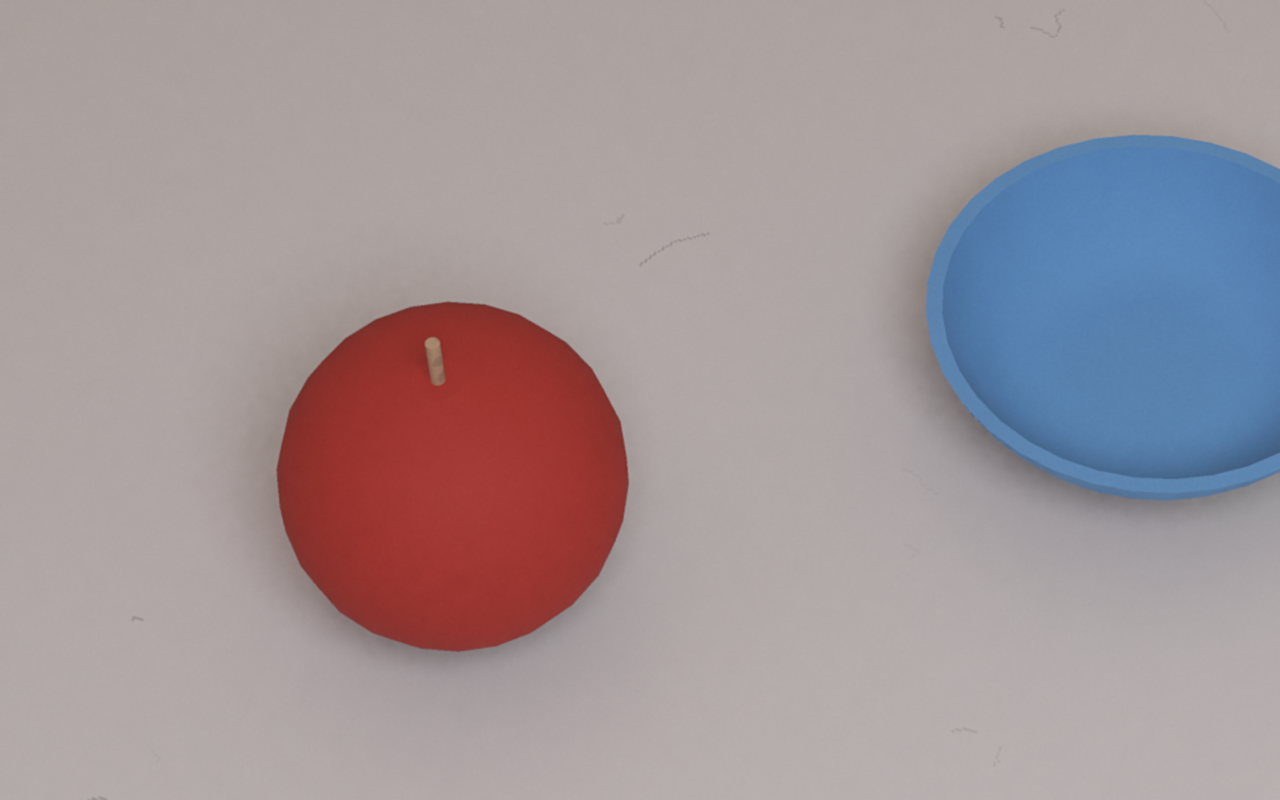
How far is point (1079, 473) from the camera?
0.597 meters

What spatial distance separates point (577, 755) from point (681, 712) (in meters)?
0.020

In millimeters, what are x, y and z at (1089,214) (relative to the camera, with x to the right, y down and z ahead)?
(86, -36, 646)

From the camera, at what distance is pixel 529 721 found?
599mm

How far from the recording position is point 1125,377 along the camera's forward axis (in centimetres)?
63.3

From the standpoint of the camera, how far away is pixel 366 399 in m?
0.574

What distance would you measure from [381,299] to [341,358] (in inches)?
2.94

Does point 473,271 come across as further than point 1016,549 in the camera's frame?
Yes

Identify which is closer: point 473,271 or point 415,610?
point 415,610

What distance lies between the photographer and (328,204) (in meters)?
0.673

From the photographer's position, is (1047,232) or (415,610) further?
(1047,232)

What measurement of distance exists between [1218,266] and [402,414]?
170mm

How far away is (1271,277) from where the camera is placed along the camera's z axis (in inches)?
25.15

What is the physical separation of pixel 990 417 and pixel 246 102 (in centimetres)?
17.8

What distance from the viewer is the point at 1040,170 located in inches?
25.19

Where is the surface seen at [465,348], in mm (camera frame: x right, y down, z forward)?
(-30, -9, 578)

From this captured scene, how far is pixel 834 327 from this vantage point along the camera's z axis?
64.8cm
